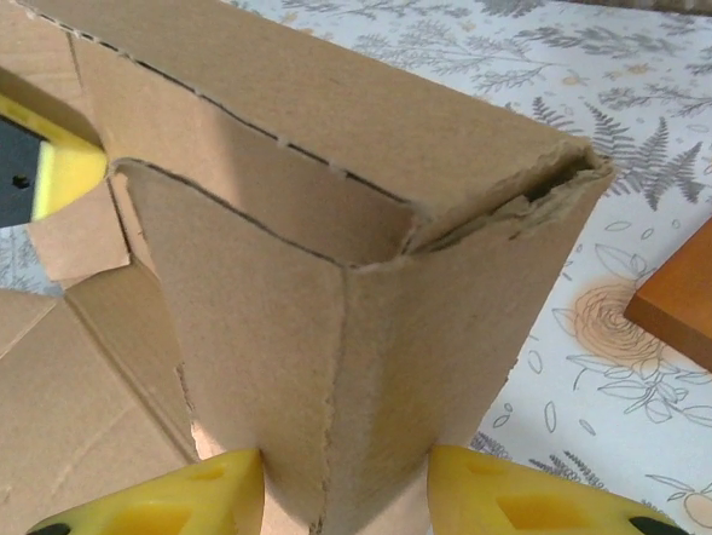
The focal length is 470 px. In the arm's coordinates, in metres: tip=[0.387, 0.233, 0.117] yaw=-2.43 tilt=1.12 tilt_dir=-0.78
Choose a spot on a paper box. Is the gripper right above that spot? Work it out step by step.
Paper box: at (313, 304)
Spot straight below the gripper: (345, 470)
Gap right in the image: about 0.005 m, ignoring height (the point only appears left of the landing spot because of the viewpoint)
Gap up in the image: about 0.004 m
Image right, in the arm's axes = (cos(yaw), sin(yaw)) = (cos(-2.43), sin(-2.43)) = (-0.757, -0.653)
Image up, in the arm's axes = (-sin(yaw), cos(yaw)) = (0.653, -0.757)
Move = gap right * image right + gap up * image up = 0.005 * (-0.757, -0.653) + 0.004 * (0.653, -0.757) = (-0.001, -0.006) m
New position = tip + move = (0.387, 0.233) + (-0.001, -0.006) = (0.386, 0.227) m
Distance to move = sqrt((-0.001)^2 + (-0.006)^2) = 0.006 m
Lined up (within 0.02 m)? 0.006 < 0.02, so yes
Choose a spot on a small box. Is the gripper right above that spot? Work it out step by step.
Small box: at (687, 304)
Spot straight below the gripper: (345, 470)
Gap right in the image: about 0.129 m
Gap up in the image: about 0.080 m
Image right, in the arm's axes = (cos(yaw), sin(yaw)) = (cos(-2.43), sin(-2.43)) = (-0.757, -0.653)
Image up, in the arm's axes = (-sin(yaw), cos(yaw)) = (0.653, -0.757)
Move = gap right * image right + gap up * image up = 0.129 * (-0.757, -0.653) + 0.080 * (0.653, -0.757) = (-0.045, -0.145) m
New position = tip + move = (0.387, 0.233) + (-0.045, -0.145) = (0.342, 0.088) m
Distance to move = sqrt((-0.045)^2 + (-0.145)^2) = 0.152 m
Lined up (within 0.02 m)? 0.152 >= 0.02, so no
